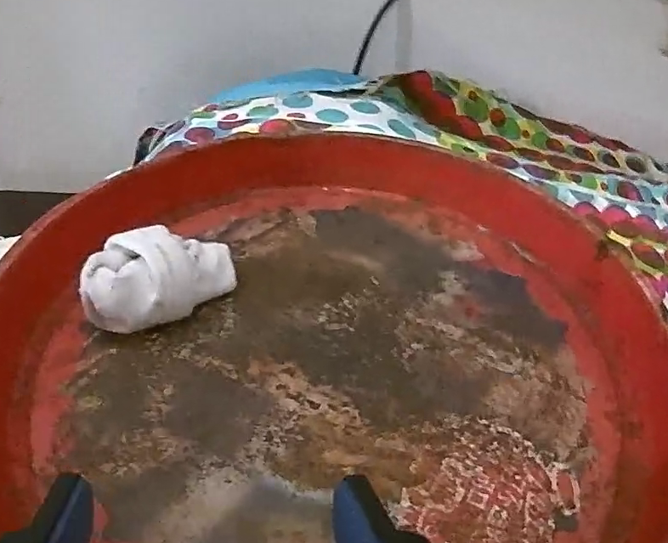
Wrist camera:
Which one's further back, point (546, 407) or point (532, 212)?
point (532, 212)
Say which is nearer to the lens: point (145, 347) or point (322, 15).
point (145, 347)
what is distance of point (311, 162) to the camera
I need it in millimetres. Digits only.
338
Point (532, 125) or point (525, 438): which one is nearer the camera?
point (525, 438)
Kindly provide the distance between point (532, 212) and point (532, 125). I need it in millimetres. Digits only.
197
